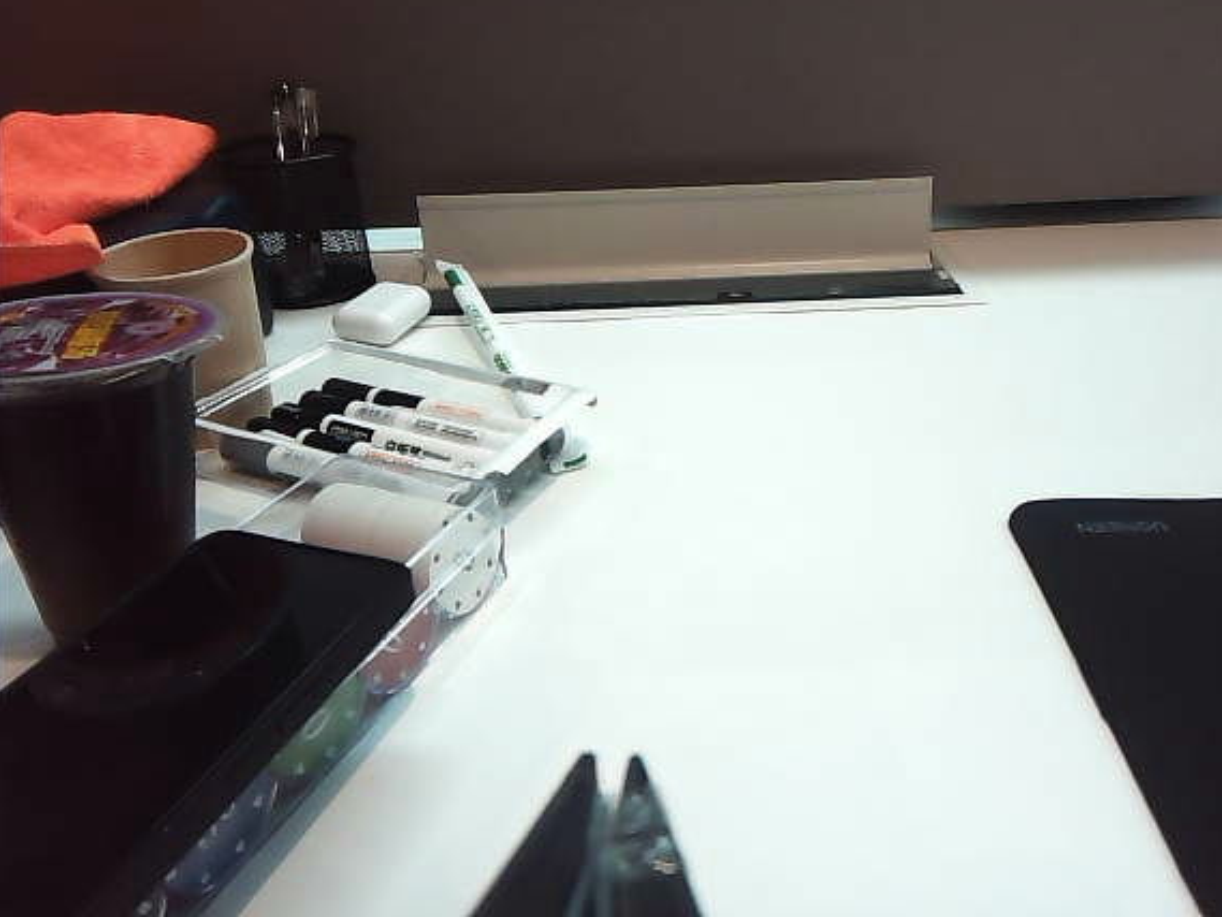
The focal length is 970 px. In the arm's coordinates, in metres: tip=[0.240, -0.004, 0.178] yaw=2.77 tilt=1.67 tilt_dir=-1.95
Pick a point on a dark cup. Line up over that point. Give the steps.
Dark cup: pixel (93, 467)
Spot straight below the gripper: below the picture
Offset right in the picture ≈ -0.185 m
Offset up in the picture ≈ 0.198 m
Picture right, in the arm's axes = (cos(yaw), sin(yaw)) = (cos(2.77), sin(2.77)) = (-0.932, 0.363)
Picture up, in the arm's axes = (-sin(yaw), cos(yaw)) = (-0.363, -0.932)
Move = offset right × picture right + offset up × picture up = -0.185 × (-0.932, 0.363) + 0.198 × (-0.363, -0.932) = (0.101, -0.252) m
Goal = tip + move = (0.240, -0.004) + (0.101, -0.252) = (0.341, -0.256) m
Distance to move = √(0.101² + (-0.252)²) = 0.271 m
Lined up before moving (within 0.02 m)? 0.271 ≥ 0.02, so no
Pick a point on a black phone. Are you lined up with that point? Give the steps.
Black phone: pixel (168, 703)
Spot straight below the gripper: below the picture
Offset right in the picture ≈ -0.134 m
Offset up in the picture ≈ 0.127 m
Picture right, in the arm's axes = (cos(yaw), sin(yaw)) = (cos(2.77), sin(2.77)) = (-0.932, 0.363)
Picture up, in the arm's axes = (-sin(yaw), cos(yaw)) = (-0.363, -0.932)
Move = offset right × picture right + offset up × picture up = -0.134 × (-0.932, 0.363) + 0.127 × (-0.363, -0.932) = (0.079, -0.167) m
Goal = tip + move = (0.240, -0.004) + (0.079, -0.167) = (0.319, -0.171) m
Distance to move = √(0.079² + (-0.167)²) = 0.185 m
Lined up (within 0.02 m)? 0.185 ≥ 0.02, so no
